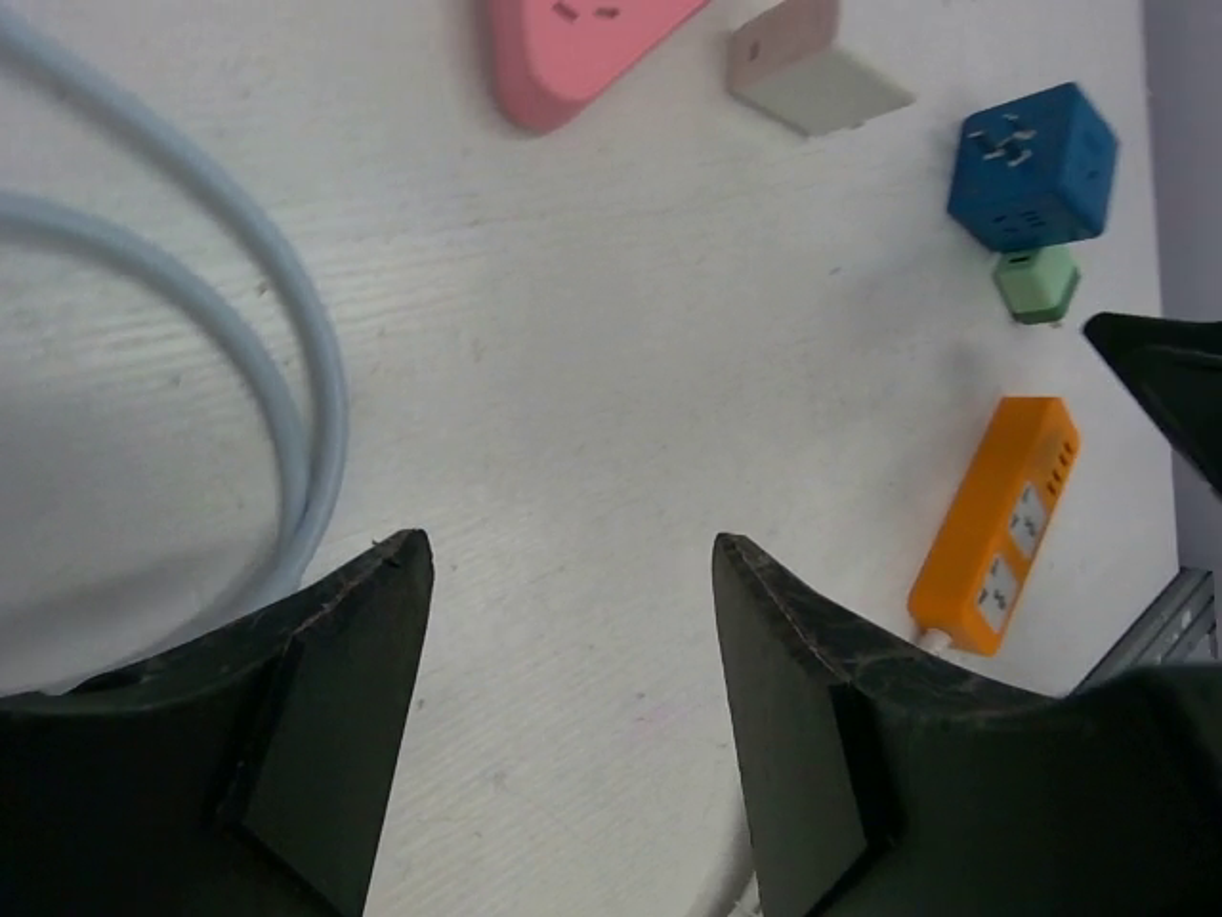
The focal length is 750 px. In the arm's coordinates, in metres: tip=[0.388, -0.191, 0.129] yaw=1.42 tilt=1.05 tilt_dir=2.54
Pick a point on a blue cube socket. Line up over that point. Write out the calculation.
Blue cube socket: pixel (1037, 153)
Going straight down, the gripper lands at: (375, 522)
Error right in the picture ≈ 0.319 m
Error up in the picture ≈ 0.180 m
Picture right, in the arm's axes = (cos(yaw), sin(yaw)) = (cos(1.42), sin(1.42)) = (0.150, 0.989)
Picture up, in the arm's axes = (-sin(yaw), cos(yaw)) = (-0.989, 0.150)
Move = error right × picture right + error up × picture up = 0.319 × (0.150, 0.989) + 0.180 × (-0.989, 0.150) = (-0.130, 0.342) m
Goal = tip + move = (0.388, -0.191) + (-0.130, 0.342) = (0.258, 0.151) m
Distance to move = √((-0.130)² + 0.342²) = 0.366 m
Lined up to begin with (within 0.02 m)? 0.366 ≥ 0.02, so no
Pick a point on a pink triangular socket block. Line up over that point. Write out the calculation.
Pink triangular socket block: pixel (562, 48)
Going straight down, the gripper lands at: (375, 522)
Error right in the picture ≈ 0.041 m
Error up in the picture ≈ 0.147 m
Picture right, in the arm's axes = (cos(yaw), sin(yaw)) = (cos(1.42), sin(1.42)) = (0.150, 0.989)
Picture up, in the arm's axes = (-sin(yaw), cos(yaw)) = (-0.989, 0.150)
Move = error right × picture right + error up × picture up = 0.041 × (0.150, 0.989) + 0.147 × (-0.989, 0.150) = (-0.139, 0.063) m
Goal = tip + move = (0.388, -0.191) + (-0.139, 0.063) = (0.249, -0.128) m
Distance to move = √((-0.139)² + 0.063²) = 0.153 m
Lined up to begin with (within 0.02 m)? 0.153 ≥ 0.02, so no
